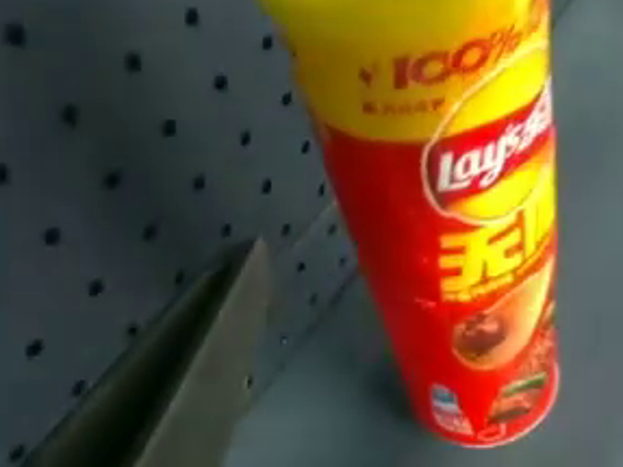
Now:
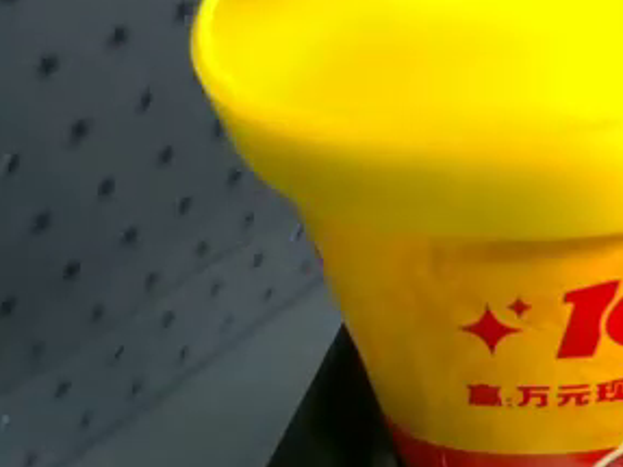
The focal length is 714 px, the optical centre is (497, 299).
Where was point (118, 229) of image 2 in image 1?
[164, 276]
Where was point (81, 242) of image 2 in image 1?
[132, 300]
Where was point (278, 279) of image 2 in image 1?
[321, 282]
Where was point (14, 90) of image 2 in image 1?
[32, 155]
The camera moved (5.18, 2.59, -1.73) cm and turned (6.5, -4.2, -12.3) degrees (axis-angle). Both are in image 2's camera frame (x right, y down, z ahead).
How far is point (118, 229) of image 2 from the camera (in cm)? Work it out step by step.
Same point in image 1: (164, 276)
Lens distortion: small
With the camera's turn undone = (164, 276) rotated by (-6.5, 4.2, 12.3) degrees = (230, 293)
Parallax in x = 230 - 118 = 112 px
Pixels from centre = 230 - 497 = -267 px
Depth = (focal length * move right - pixels from centre * move ahead) / parallax = (714 * 5.18 - (-267) * (-1.73)) / 112 = (3698.52 - 461.91) / 112 = 3236.61 / 112 = 28.9 cm
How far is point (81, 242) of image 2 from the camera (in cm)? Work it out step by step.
Same point in image 1: (132, 300)
Lens distortion: small
With the camera's turn undone = (132, 300) rotated by (-6.5, 4.2, 12.3) degrees = (195, 309)
Parallax in x = 195 - 81 = 114 px
Pixels from centre = 195 - 497 = -302 px
Depth = (focal length * move right - pixels from centre * move ahead) / parallax = (714 * 5.18 - (-302) * (-1.73)) / 114 = (3698.52 - 522.46) / 114 = 3176.06 / 114 = 27.9 cm
